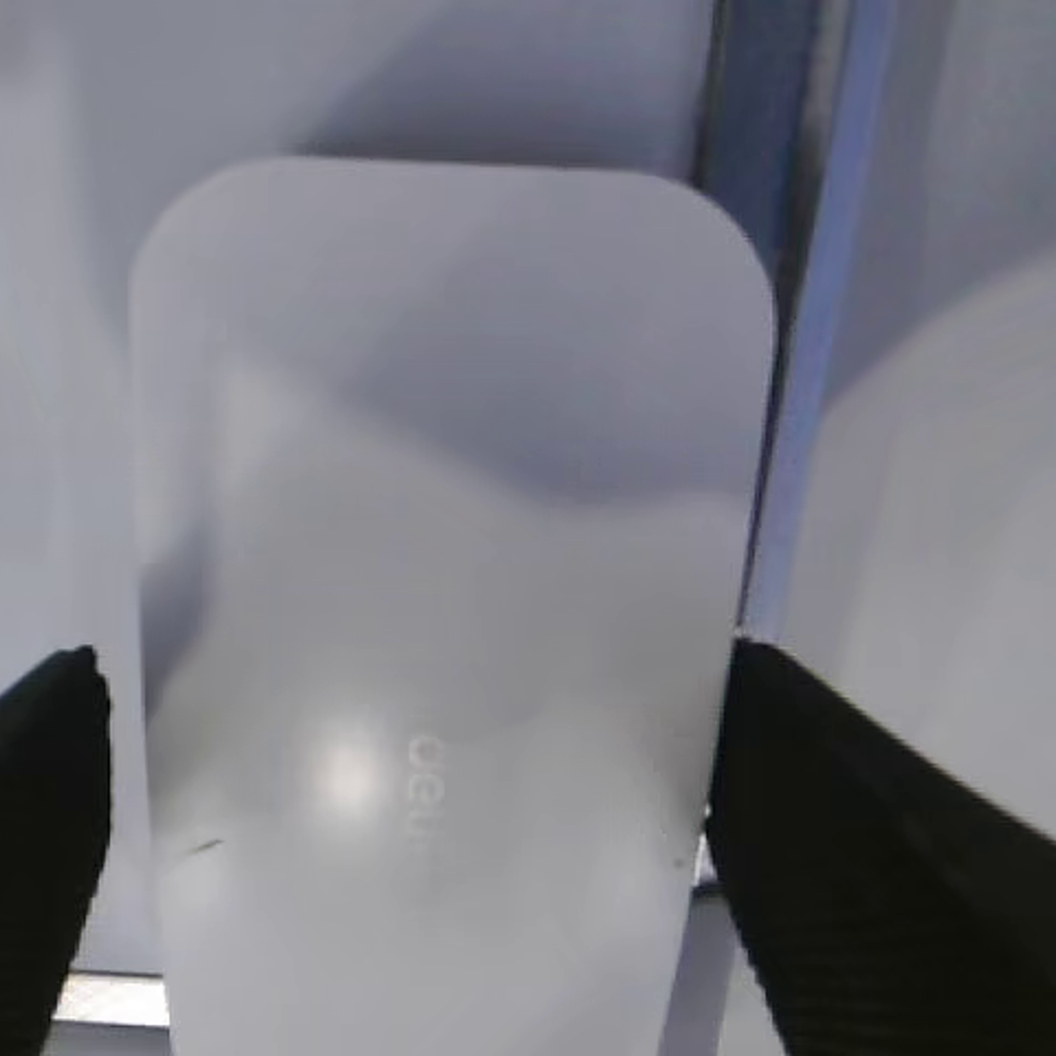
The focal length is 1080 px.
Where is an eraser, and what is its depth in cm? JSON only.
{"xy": [443, 597], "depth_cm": 11.0}
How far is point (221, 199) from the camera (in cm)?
10.2
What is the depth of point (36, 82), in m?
0.130
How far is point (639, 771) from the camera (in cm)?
11.7
